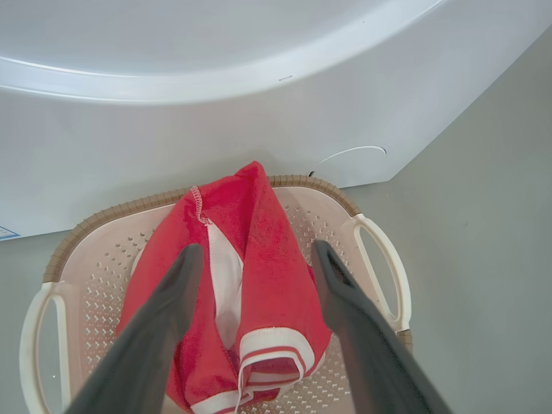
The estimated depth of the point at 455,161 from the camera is 51.5 cm.
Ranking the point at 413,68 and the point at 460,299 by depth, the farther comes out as the point at 460,299.
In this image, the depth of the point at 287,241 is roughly 25.1 cm.
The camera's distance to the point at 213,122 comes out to 22.7 cm.
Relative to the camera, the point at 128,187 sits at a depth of 28.4 cm.
